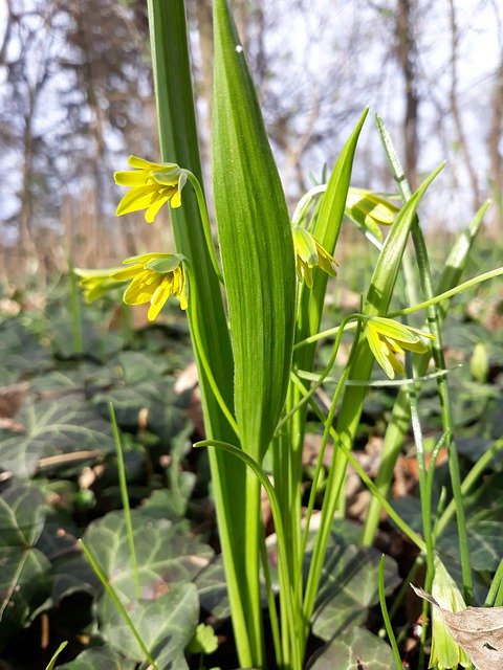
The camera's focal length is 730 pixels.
Operator: Checking: how far is the ivy leaf at <151, 554> from the green stalk at <304, 357>? [inches] No need to be exact. Tell me briefly.
Robot: Straight line: 4 inches.
Operator: The narrow grass-like leaf at <361, 373>, length end to end? [inches] No need to be exact. Tell me briefly.
Robot: Roughly 5 inches.
Operator: How far away does the green stem at <439, 363> sit from the point where this was shot? [inches] No need to be exact. Tell me briefly.
Robot: I'd estimate 8 inches.
Operator: What's your best estimate of how long the green stalk at <304, 357> is? [inches] No need to be exact. Tell me briefly.
Robot: I'd guess 6 inches.
